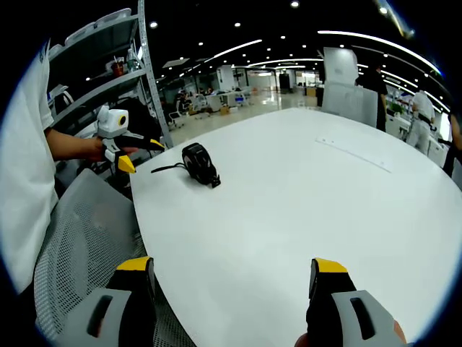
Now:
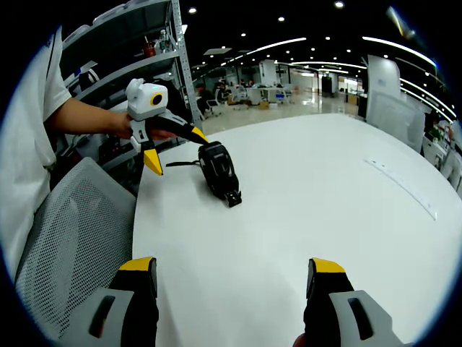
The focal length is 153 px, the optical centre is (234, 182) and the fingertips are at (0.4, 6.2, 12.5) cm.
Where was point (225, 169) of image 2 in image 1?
[205, 160]
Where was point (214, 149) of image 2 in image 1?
[195, 148]
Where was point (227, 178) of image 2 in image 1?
[207, 168]
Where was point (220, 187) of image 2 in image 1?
[203, 175]
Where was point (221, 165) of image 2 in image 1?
[202, 158]
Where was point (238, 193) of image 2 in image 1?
[217, 177]
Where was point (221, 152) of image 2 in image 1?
[200, 149]
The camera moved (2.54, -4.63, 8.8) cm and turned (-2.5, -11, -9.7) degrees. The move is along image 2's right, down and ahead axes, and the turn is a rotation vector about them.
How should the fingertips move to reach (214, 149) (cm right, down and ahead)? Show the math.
In image 1: (195, 148)
Lens distortion: too large to triangulate
Estimated depth ≈ 26.9 cm
Right of the camera ≈ -3.5 cm
Down from the camera ≈ -6.0 cm
Offset = (right, down, depth) − fingertips = (-3.5, -6.0, 26.9) − (0.4, 6.2, 12.5) = (-3.9, -12.2, 14.4) cm
Between the fingers? no
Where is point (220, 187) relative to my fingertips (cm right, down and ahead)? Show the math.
In image 1: (203, 175)
Lens distortion: small
Corrected for the turn = (203, 175) rotated by (2.5, 11, 9.7) degrees = (235, 166)
Parallax in y = 166 − 187 = -21 px
Pixels from centre = 166 − 182 = -16 px
Depth = (focal length × move down − pixels from centre × move ahead) / parallax = (153 × (-4.63) − (-16) × 8.8) / (-21) = (-708.39 − (-140.8)) / (-21) = -567.59 / (-21) = 27.0 cm
Right of the camera = (x − centre x) × depth / focal length = (220 − 234) × 27.0 / 153 = -2.5 cm
Down from the camera = (y − centre y) × depth / focal length = (187 − 182) × 27.0 / 153 = 0.9 cm
Offset = (right, down, depth) − fingertips = (-2.5, 0.9, 27.0) − (0.4, 6.2, 12.5) = (-2.9, -5.3, 14.5) cm
Between the fingers? no
